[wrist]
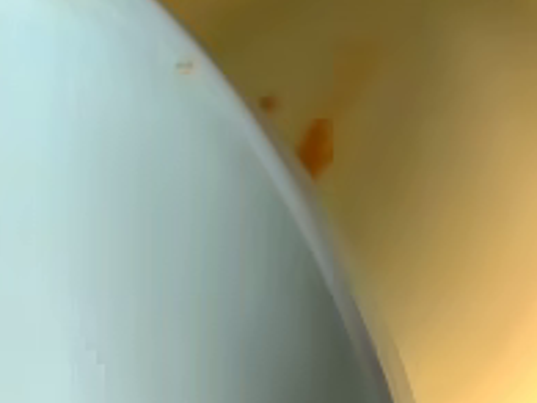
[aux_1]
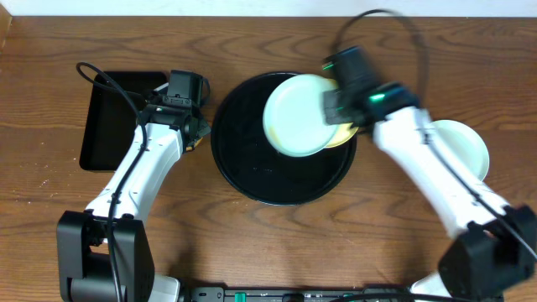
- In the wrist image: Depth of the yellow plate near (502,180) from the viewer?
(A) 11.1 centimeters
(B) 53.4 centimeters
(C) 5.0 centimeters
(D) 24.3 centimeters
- D
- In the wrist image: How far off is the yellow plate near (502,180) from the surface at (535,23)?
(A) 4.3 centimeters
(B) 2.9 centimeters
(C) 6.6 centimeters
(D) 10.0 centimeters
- A
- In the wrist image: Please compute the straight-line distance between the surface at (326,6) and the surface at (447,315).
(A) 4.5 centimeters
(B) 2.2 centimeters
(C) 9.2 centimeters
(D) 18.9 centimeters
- C
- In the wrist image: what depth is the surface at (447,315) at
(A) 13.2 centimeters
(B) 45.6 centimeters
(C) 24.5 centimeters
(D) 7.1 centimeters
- C
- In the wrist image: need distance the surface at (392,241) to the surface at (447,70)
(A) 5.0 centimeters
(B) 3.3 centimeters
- A
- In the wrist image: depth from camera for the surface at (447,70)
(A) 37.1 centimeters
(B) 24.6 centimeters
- B
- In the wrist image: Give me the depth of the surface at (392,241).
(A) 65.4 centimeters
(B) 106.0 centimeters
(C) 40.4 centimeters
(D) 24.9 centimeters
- D
